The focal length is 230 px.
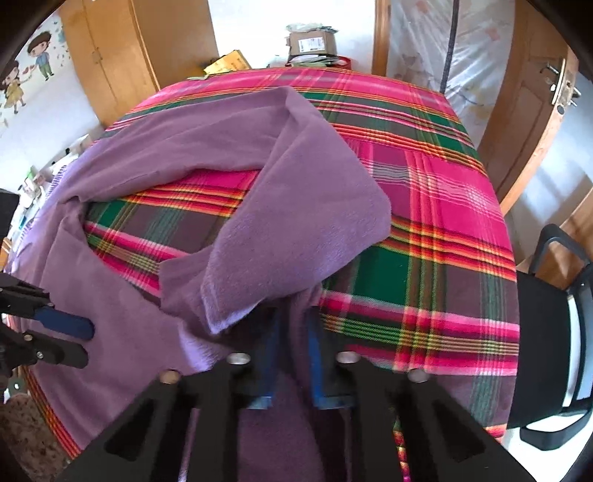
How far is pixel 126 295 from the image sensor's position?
0.406 feet

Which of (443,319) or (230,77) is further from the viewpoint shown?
(230,77)

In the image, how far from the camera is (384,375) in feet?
0.216

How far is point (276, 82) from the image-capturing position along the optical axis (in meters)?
0.351

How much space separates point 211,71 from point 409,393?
1.520 m

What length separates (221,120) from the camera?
0.743 feet

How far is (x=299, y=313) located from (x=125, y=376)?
119mm

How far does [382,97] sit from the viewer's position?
0.296 metres

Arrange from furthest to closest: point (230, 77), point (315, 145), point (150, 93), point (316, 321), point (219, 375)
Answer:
point (150, 93), point (230, 77), point (315, 145), point (316, 321), point (219, 375)

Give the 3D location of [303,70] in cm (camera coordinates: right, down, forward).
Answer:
(1.5, -36.2, 38.7)

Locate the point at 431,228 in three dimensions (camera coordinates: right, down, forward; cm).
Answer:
(10.2, -1.1, 15.1)

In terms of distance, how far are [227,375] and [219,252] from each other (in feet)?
0.208

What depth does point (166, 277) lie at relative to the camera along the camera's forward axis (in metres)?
0.139

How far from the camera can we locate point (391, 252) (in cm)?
14.4

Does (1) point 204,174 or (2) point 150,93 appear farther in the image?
(2) point 150,93

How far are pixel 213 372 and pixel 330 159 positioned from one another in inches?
5.85

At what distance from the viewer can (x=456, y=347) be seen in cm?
10.4
